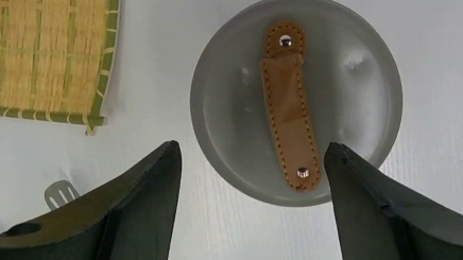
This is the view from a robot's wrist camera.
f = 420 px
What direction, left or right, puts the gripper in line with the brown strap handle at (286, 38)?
right
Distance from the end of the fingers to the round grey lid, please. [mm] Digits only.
76
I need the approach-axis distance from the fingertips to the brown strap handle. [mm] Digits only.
71
